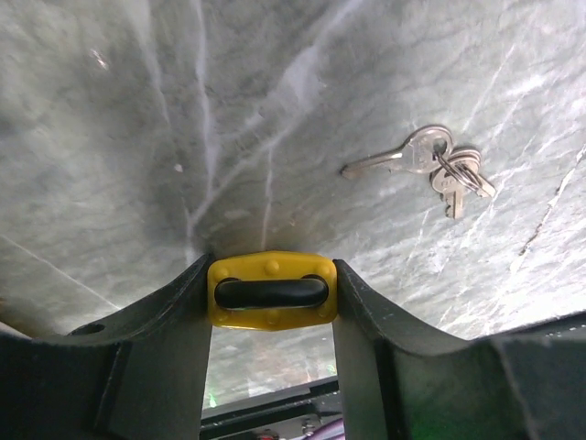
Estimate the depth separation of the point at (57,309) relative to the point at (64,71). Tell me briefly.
Around 7.1 centimetres, I think.

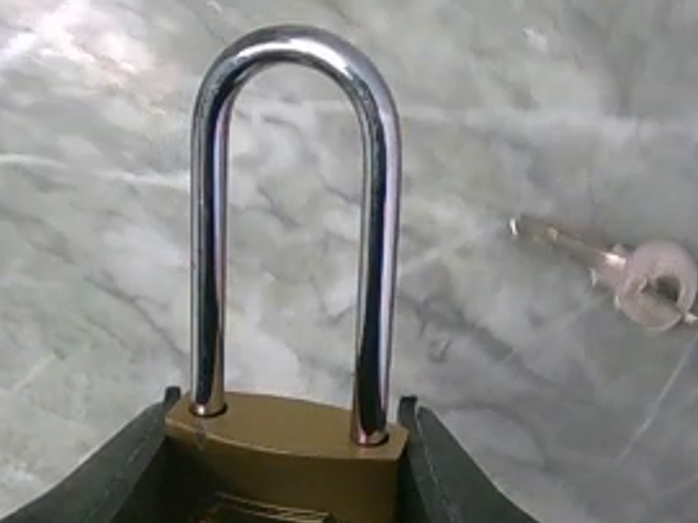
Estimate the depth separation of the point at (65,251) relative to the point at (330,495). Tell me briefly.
Around 8.1 centimetres, I think.

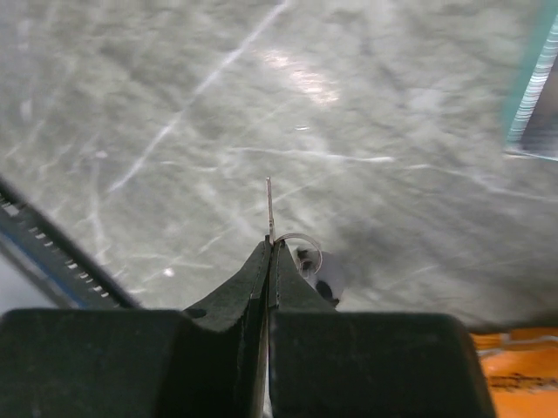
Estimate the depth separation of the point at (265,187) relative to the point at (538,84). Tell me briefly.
Around 11.0 centimetres, I think.

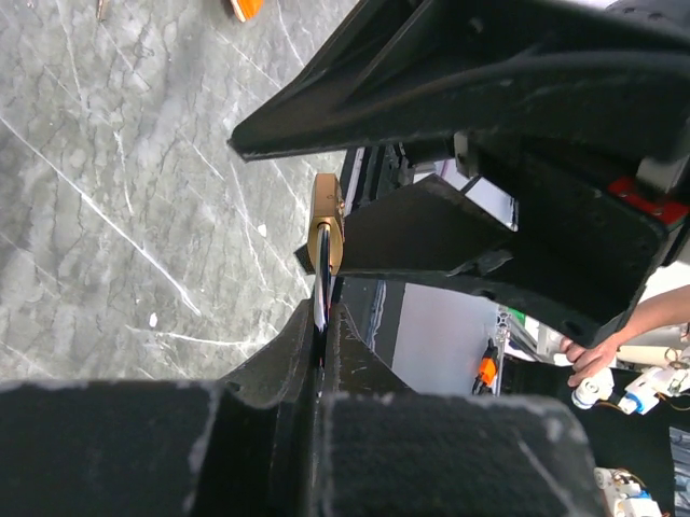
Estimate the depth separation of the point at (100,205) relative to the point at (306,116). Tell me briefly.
Around 10.4 centimetres, I think.

